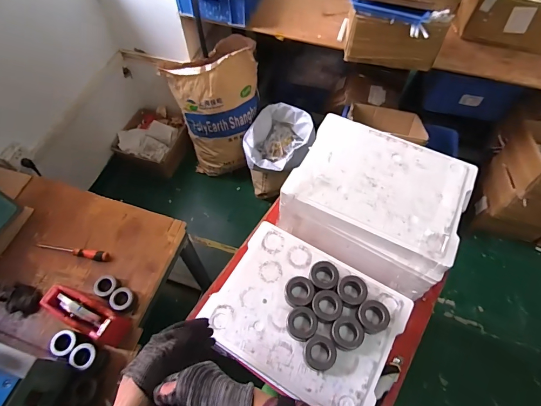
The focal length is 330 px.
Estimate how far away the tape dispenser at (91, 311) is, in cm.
82.0
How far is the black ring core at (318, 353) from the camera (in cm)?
63.4
